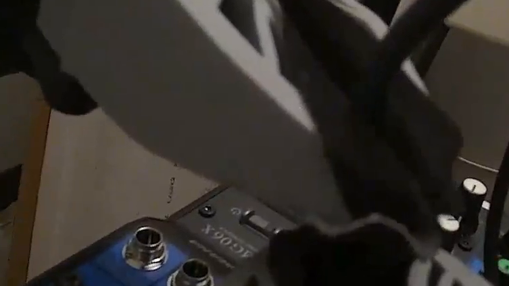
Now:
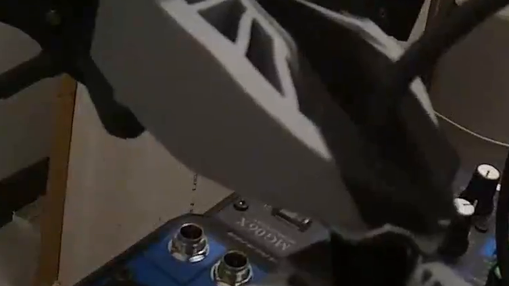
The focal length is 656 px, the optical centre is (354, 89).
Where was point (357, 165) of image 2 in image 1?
moved
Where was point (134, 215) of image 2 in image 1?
[107, 226]
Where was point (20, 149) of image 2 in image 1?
out of view
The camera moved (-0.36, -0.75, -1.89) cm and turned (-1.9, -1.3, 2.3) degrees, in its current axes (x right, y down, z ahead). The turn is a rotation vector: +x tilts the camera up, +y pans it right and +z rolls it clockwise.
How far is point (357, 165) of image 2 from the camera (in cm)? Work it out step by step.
In image 1: it moved, so can't triangulate
Depth ≈ 11.4 cm
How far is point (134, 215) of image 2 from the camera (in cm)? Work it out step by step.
In image 1: (107, 226)
Lens distortion: too large to triangulate
Depth ≈ 114.9 cm
